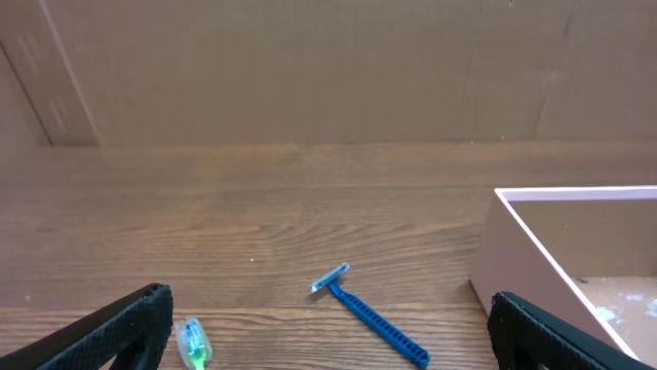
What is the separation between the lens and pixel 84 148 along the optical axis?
0.614 metres

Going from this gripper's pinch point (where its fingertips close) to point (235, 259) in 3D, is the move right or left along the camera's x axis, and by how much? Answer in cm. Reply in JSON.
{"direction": "left", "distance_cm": 9.9}

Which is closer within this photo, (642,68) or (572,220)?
(572,220)

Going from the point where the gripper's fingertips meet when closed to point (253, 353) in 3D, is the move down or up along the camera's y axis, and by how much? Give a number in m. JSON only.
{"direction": "down", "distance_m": 0.097}

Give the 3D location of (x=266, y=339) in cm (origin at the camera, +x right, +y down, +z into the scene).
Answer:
(-5.1, 12.5, 27.1)

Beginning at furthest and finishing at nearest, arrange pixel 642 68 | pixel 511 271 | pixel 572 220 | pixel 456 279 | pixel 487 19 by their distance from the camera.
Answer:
pixel 642 68, pixel 487 19, pixel 456 279, pixel 572 220, pixel 511 271

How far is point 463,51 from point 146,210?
1.733ft

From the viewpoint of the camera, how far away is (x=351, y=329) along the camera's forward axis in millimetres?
278

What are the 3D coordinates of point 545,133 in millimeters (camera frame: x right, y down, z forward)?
(397, -97, 608)

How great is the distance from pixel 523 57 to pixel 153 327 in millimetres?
630

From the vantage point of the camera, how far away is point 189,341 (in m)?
0.247

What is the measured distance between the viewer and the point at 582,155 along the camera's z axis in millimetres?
553

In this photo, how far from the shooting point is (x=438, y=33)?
52.0cm

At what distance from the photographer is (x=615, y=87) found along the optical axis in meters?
0.566

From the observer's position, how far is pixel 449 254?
355 mm

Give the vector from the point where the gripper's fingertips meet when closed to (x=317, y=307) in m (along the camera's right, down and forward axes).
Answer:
(-0.010, 0.075, 0.202)

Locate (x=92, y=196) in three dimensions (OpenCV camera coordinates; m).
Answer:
(-0.333, 0.015, 0.466)

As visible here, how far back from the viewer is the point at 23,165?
55.4cm

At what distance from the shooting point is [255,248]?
1.205 ft

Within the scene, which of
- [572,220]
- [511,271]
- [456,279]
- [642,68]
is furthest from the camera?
[642,68]

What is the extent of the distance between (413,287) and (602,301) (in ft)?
0.544

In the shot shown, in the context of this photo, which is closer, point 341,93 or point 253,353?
point 253,353

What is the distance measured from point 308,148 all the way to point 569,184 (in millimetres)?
406

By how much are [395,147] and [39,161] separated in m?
0.619

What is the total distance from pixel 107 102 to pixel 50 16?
137 millimetres

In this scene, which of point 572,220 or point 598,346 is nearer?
point 598,346

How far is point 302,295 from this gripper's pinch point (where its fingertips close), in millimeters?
227
